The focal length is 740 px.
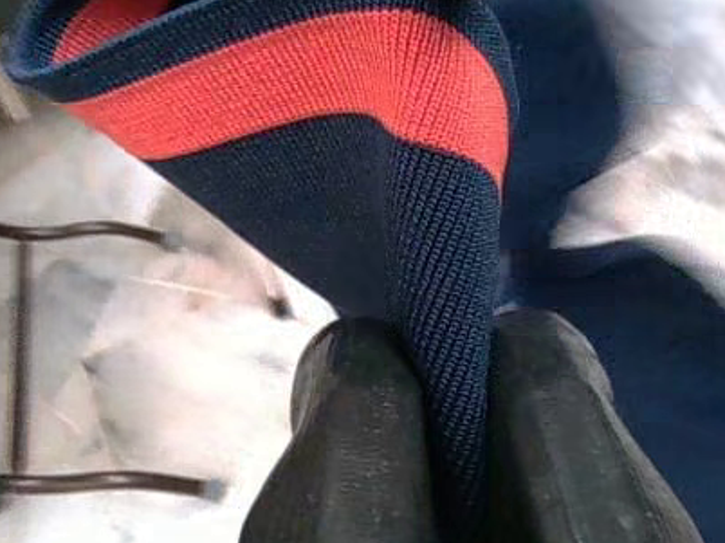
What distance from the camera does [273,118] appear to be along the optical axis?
0.285 feet

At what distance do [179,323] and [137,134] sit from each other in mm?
956

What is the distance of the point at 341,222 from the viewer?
0.095 meters

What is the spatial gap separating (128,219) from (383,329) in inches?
46.04

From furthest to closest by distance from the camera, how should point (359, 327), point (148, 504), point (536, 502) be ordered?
point (148, 504) > point (359, 327) > point (536, 502)

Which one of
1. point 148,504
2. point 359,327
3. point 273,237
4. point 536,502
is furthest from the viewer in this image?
point 148,504

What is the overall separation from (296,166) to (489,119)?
26mm

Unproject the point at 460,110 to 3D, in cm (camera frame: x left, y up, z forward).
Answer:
(-1.0, 1.7, 7.6)

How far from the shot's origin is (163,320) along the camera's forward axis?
102.5 cm

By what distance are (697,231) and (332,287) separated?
989 mm

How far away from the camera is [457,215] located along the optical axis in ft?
0.245

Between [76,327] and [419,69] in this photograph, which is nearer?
[419,69]

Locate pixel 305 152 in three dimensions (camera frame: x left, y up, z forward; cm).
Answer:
(0.7, 1.4, 8.9)

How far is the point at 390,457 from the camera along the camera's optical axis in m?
0.060

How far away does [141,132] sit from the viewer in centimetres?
9.3

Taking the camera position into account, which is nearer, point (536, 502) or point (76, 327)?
point (536, 502)

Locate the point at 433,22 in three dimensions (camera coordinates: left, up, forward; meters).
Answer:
(-0.007, 0.025, 0.074)

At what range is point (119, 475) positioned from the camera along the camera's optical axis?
0.780m

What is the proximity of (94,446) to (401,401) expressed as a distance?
0.932 m

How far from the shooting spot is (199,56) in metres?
0.083

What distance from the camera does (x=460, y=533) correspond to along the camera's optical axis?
2.72 inches

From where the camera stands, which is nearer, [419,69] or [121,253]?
[419,69]

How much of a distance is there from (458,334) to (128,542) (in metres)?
0.865
